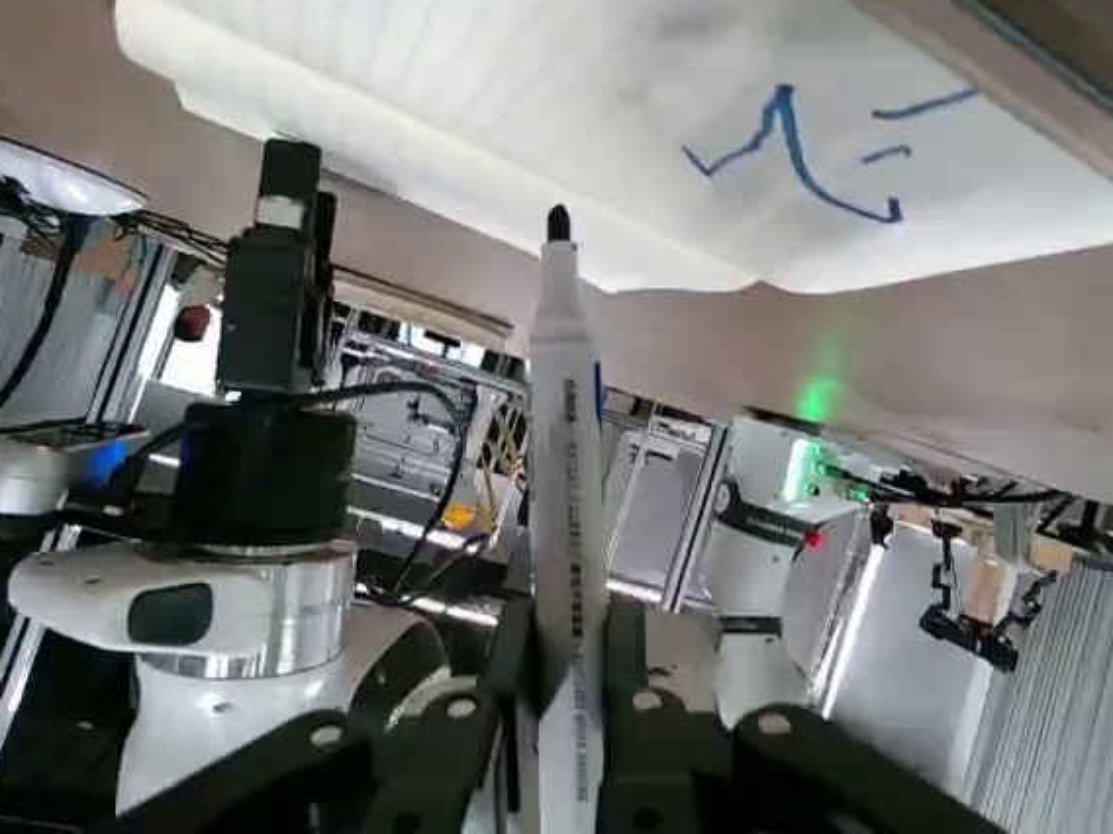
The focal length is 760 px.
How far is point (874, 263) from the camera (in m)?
0.212
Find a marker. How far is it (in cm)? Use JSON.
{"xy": [567, 519], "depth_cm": 13.5}
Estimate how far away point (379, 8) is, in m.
0.157
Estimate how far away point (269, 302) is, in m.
0.281
